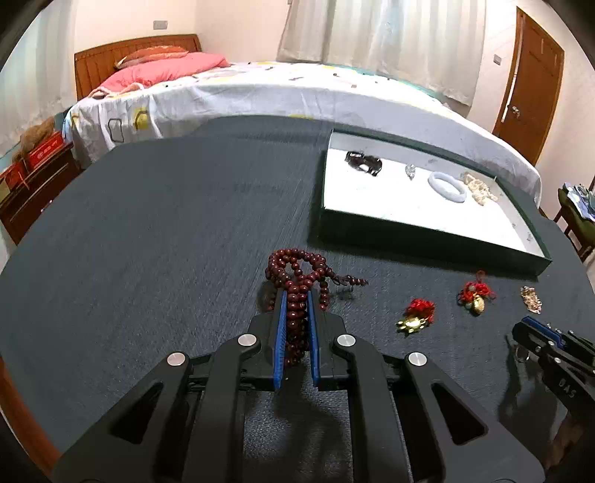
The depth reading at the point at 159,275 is 6.3 inches.
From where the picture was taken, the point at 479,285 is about 6.2 inches away.
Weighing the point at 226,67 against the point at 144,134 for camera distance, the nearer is the point at 144,134.
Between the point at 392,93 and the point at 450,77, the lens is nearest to the point at 392,93.
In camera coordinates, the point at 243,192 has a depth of 9.5 inches.
